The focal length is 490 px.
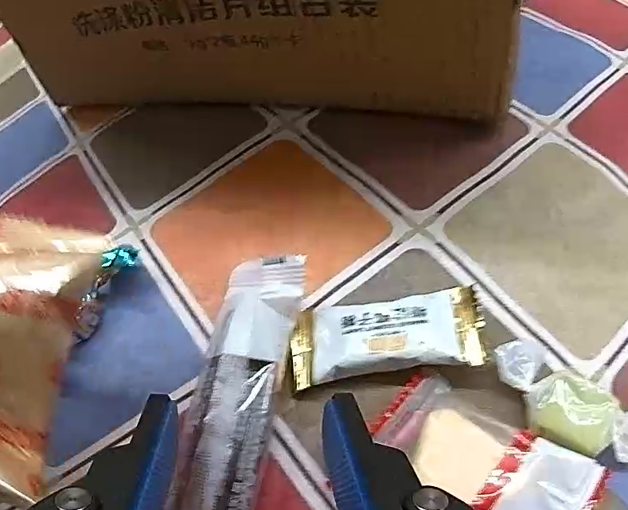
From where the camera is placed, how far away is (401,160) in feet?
0.589

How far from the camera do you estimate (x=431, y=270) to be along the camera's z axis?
6.02 inches

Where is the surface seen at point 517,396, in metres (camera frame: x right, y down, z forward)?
(0.058, 0.039, 0.126)

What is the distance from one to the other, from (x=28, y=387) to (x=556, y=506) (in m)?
0.128

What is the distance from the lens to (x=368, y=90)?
0.181 metres

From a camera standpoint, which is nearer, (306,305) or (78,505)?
(78,505)

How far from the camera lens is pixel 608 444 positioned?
0.354 ft

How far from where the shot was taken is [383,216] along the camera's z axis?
167 mm

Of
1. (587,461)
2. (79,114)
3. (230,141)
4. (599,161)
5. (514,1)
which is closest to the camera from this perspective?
(587,461)

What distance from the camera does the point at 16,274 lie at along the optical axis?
0.098 meters

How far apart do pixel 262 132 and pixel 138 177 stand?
2.21 inches

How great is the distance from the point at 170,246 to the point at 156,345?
0.040 m

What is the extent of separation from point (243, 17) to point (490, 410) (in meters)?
0.154

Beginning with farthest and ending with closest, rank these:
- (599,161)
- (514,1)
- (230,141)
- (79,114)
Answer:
(79,114)
(230,141)
(599,161)
(514,1)

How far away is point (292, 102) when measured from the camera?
19.8cm

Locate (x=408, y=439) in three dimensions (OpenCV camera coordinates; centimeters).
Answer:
(2.6, 4.9, 12.3)

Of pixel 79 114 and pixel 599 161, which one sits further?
pixel 79 114

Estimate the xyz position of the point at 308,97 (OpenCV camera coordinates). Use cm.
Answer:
(-0.1, -6.4, 19.3)

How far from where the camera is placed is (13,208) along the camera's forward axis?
207 mm

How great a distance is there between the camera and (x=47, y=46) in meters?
0.196

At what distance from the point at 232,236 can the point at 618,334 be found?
5.31 inches

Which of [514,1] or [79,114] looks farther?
[79,114]

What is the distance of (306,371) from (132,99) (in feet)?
0.533
